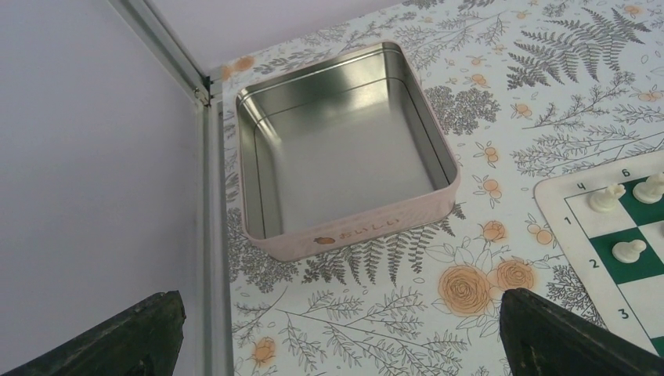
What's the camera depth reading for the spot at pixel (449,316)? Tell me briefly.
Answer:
Approximately 26.5 cm.
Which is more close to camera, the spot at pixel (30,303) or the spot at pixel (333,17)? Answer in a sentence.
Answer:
The spot at pixel (30,303) sits closer.
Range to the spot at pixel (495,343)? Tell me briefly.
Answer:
Looks like 24.9 cm.
